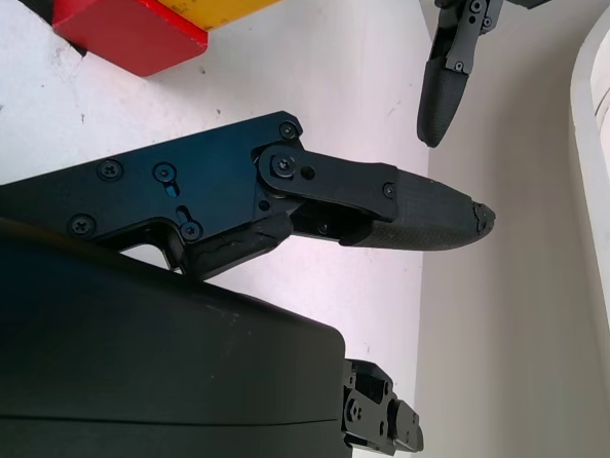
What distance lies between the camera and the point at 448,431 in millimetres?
725

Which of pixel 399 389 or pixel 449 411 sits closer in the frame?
pixel 399 389

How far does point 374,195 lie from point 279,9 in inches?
11.77

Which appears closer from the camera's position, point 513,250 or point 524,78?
point 513,250

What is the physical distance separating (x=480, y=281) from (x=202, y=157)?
82.2 cm

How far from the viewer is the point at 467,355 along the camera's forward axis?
2.494ft

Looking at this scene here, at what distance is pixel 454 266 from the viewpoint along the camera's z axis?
84.4 centimetres

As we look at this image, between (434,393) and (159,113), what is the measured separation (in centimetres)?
73.8

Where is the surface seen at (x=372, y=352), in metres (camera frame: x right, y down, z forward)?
(0.075, 0.138, 0.447)

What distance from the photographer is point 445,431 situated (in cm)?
72.8

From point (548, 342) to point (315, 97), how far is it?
0.622 metres

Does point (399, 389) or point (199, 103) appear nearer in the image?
point (199, 103)

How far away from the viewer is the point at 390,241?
0.336 ft

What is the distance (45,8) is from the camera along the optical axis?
0.171 meters

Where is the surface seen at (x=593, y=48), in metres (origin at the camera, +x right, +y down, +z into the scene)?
(0.544, -0.341, 0.750)

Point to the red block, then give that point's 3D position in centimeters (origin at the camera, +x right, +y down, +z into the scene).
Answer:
[127,25], at (-7.5, -8.6, 17.1)

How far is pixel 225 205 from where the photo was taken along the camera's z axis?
0.084m

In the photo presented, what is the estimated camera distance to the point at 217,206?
0.274 feet
